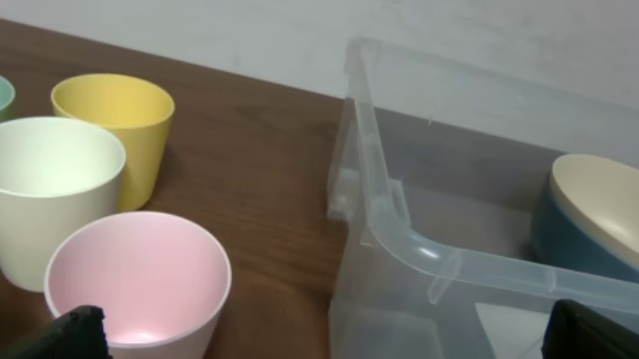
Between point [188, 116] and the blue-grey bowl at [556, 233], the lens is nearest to the blue-grey bowl at [556, 233].
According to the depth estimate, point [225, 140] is 18.2 in from the camera.
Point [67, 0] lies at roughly 21.4 in from the camera.
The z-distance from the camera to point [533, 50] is 22.7 in.
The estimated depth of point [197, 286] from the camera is 9.2 in.
